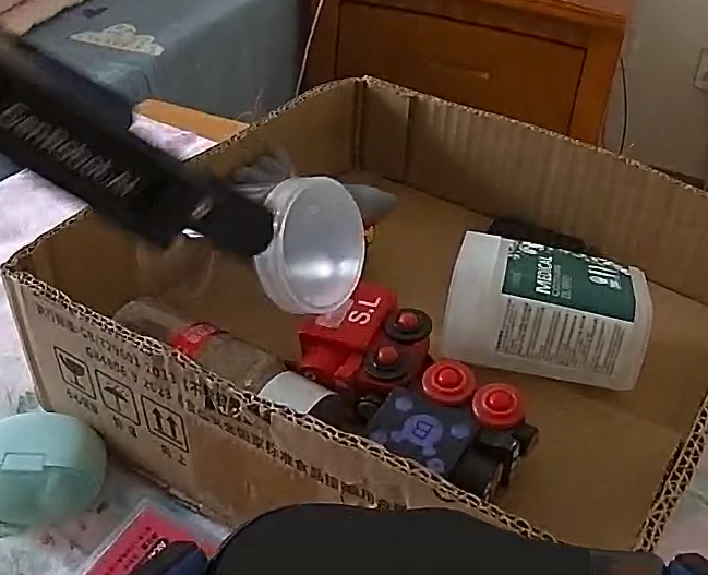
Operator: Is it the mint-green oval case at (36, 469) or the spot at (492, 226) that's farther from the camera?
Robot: the spot at (492, 226)
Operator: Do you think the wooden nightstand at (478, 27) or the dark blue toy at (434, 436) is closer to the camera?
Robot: the dark blue toy
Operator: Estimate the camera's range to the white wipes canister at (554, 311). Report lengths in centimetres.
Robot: about 31.4 cm
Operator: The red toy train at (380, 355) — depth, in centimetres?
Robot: about 30.8 cm
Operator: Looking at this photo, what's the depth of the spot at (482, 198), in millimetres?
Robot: about 452 mm
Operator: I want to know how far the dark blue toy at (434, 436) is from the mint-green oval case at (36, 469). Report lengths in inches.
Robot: about 5.9 in
